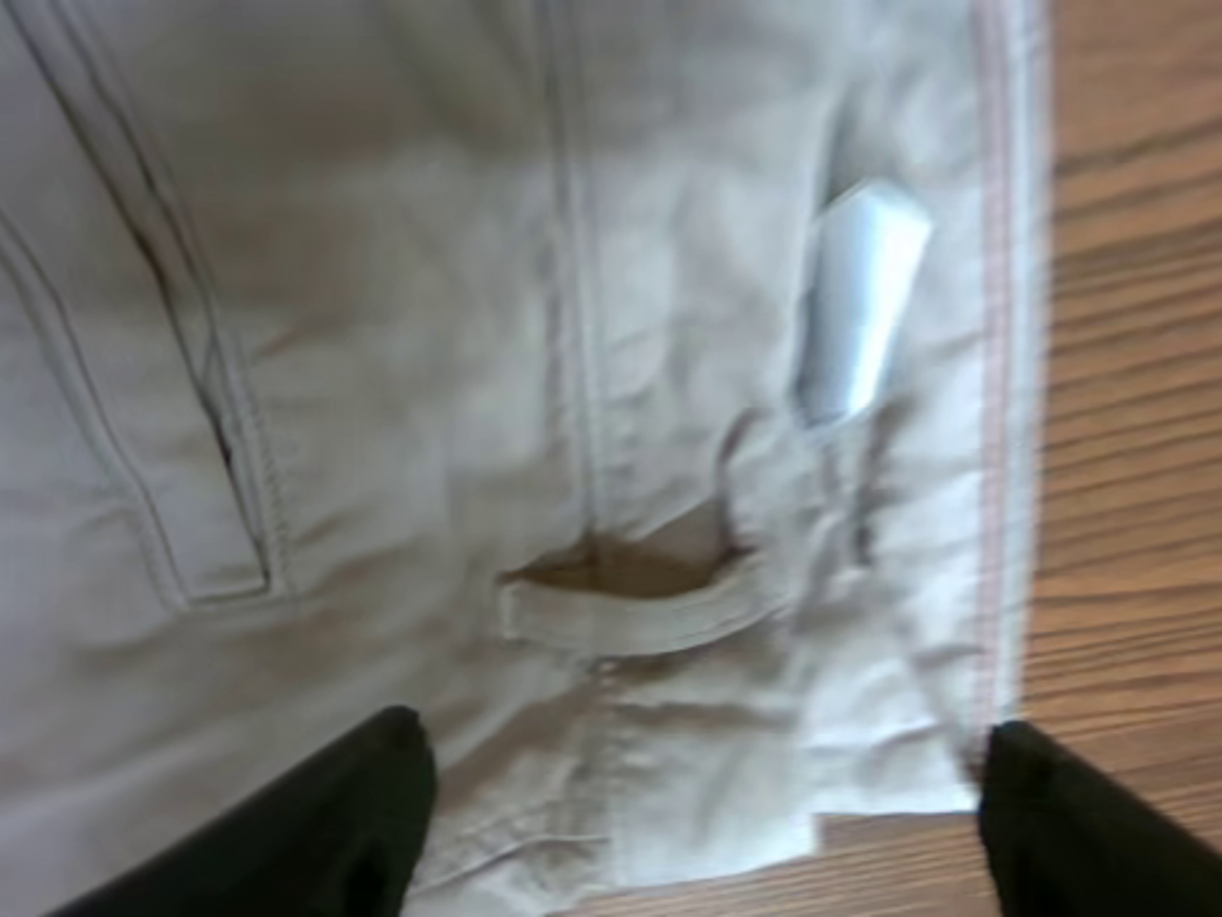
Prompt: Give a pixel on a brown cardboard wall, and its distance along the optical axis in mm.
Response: I can't answer that: there isn't a brown cardboard wall in the photo.

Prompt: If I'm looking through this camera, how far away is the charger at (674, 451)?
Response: There isn't a charger in this view.

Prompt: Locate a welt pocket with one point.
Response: (179, 447)

